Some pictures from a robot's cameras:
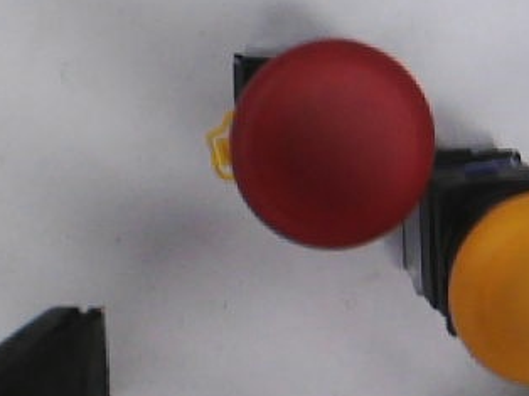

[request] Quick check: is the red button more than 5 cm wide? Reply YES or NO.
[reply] NO
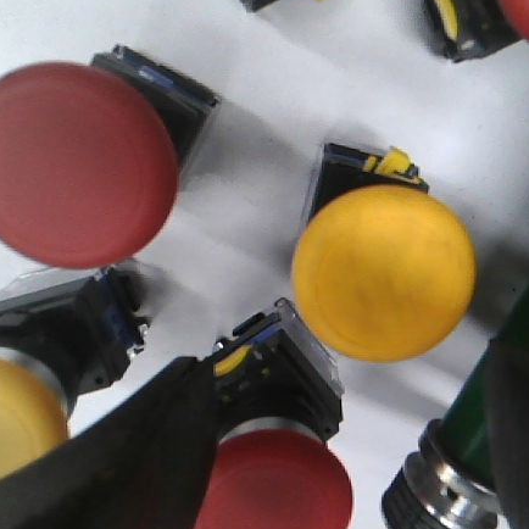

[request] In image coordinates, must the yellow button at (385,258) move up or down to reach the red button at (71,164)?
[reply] up
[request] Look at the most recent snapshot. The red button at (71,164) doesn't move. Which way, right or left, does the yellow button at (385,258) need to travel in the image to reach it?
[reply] left
